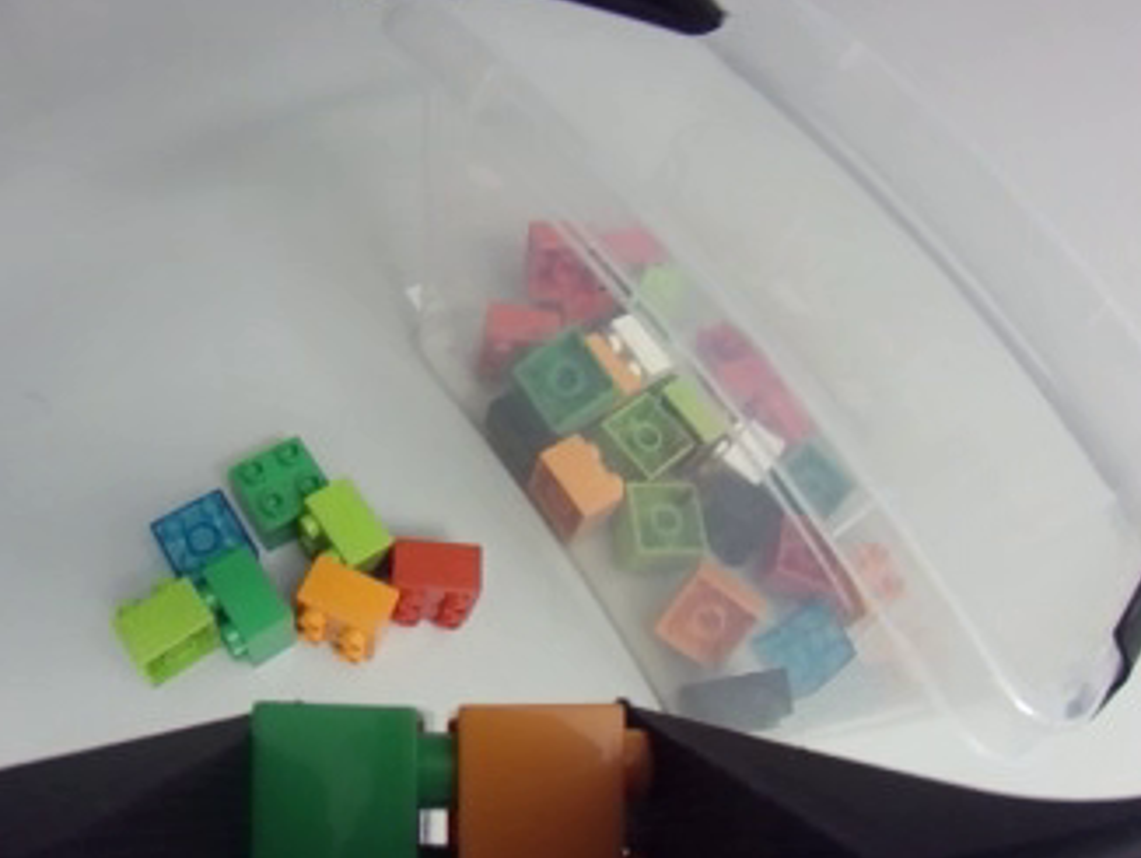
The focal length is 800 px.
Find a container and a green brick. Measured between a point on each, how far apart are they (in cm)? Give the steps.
Container: at (754, 358), depth ≈ 15.7 cm
Green brick: at (278, 474), depth ≈ 29.9 cm
Difference in the image plane ≈ 13.4 cm
Depth difference = 29.9 - 15.7 = 14.2 cm
Total distance = sqrt(difference in the image plane^2 + depth difference^2) = sqrt(13.4^2 + 14.2^2) = 19.5 cm
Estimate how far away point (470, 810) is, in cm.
10.0
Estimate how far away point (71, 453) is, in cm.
30.8
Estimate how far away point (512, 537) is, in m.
0.33
